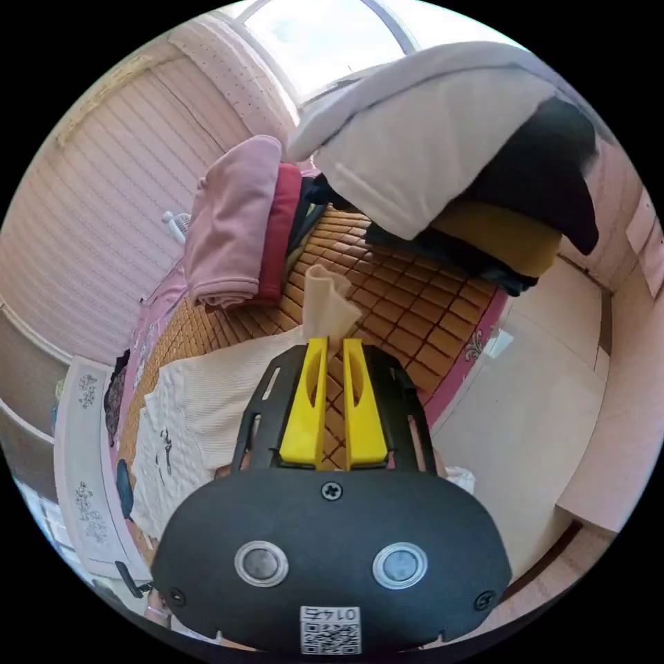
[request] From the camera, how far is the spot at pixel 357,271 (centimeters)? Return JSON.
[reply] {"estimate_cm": 26.5}
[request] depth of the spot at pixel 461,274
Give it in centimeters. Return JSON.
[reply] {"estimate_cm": 19.3}
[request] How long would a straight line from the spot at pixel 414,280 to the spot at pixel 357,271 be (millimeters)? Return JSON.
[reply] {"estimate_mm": 83}
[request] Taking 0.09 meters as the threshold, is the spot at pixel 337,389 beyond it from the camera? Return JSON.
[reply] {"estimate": true}
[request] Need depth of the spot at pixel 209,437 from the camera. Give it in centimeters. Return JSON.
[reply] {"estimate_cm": 26.5}
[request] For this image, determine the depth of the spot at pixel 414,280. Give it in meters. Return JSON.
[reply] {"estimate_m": 0.218}
